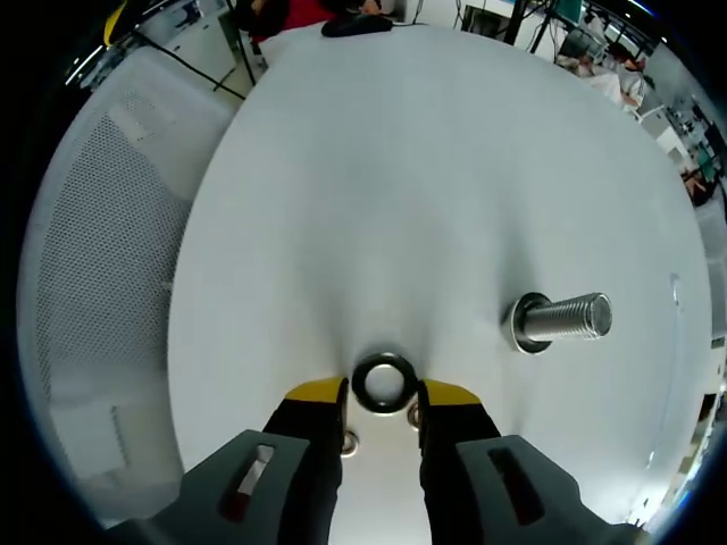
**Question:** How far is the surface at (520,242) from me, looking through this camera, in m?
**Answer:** It's 0.139 m away.

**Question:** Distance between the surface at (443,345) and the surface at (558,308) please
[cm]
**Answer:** 6.6 cm or so.

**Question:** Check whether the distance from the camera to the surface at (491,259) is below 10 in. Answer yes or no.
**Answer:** yes

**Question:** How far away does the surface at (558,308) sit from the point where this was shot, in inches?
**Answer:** Somewhere near 3.4 in.

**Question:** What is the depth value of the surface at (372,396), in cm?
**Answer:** Roughly 12.1 cm from the viewpoint.

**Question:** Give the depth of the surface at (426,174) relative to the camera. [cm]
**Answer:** Approximately 15.1 cm.

